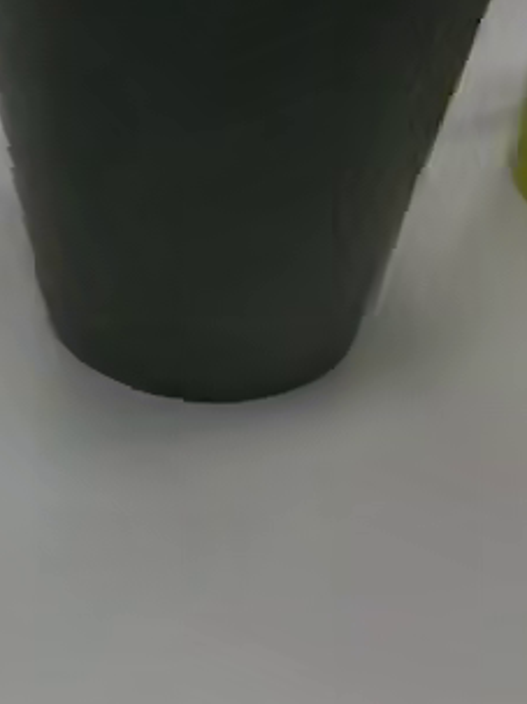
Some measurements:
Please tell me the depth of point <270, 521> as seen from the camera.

around 35.7 cm

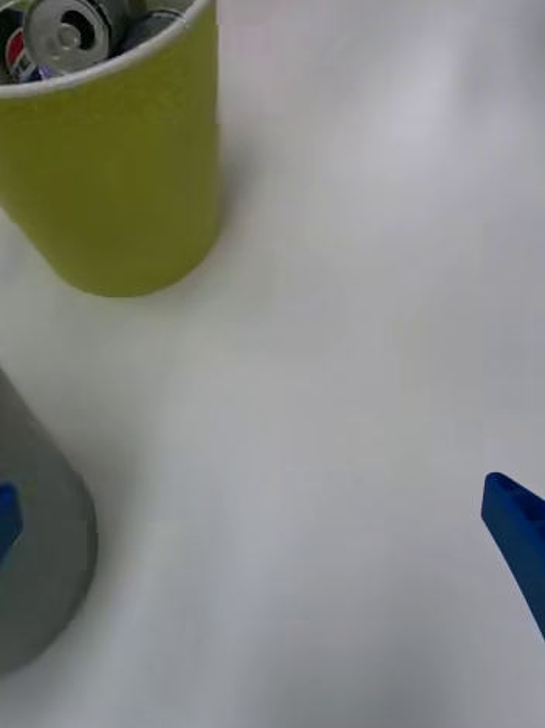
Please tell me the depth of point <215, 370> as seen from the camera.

around 45.7 cm

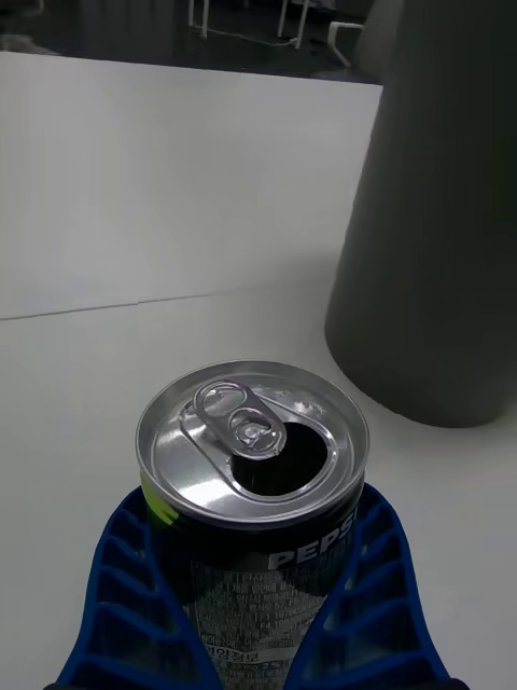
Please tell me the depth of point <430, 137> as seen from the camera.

around 18.8 cm

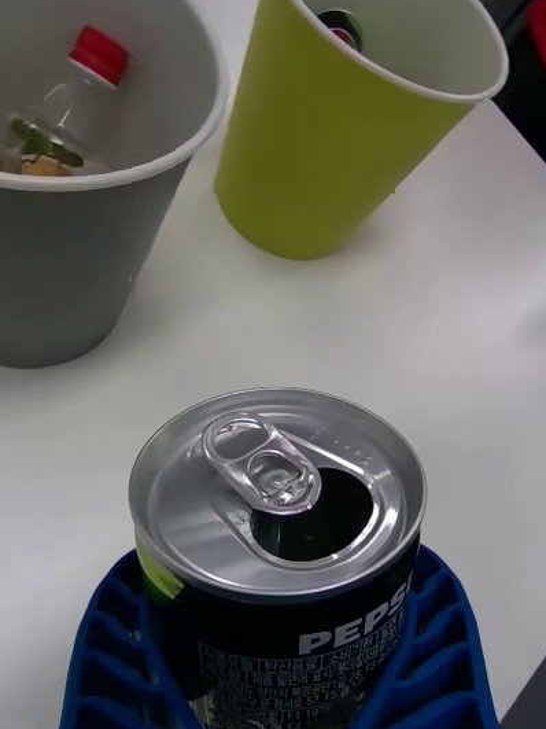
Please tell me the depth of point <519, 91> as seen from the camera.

around 101.5 cm

